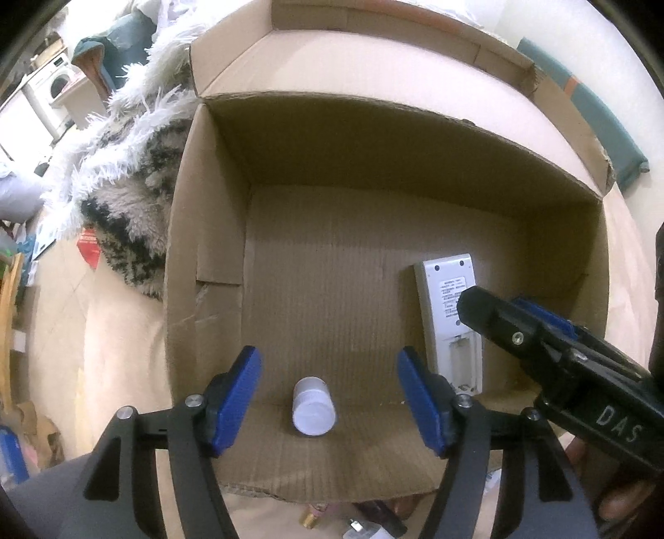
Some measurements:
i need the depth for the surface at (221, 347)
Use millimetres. Maybe 141 millimetres.
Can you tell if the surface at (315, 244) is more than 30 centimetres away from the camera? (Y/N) N.
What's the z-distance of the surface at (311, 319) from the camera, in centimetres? About 18.7 centimetres from the camera.
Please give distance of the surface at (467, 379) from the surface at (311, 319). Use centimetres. About 13.7 centimetres, straight-line.
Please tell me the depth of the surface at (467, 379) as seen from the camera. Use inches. About 6.9 inches from the camera.
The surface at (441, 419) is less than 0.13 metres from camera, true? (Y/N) Y.
